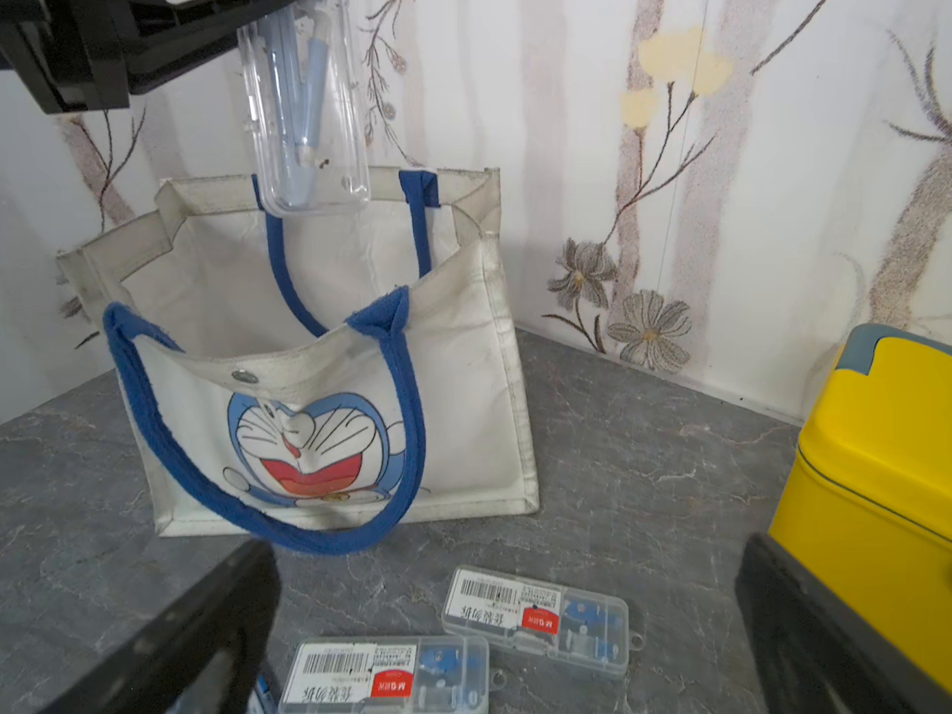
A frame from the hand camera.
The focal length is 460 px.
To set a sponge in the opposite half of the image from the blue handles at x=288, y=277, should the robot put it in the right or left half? Right.
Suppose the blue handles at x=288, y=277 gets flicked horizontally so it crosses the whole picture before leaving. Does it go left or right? Right.
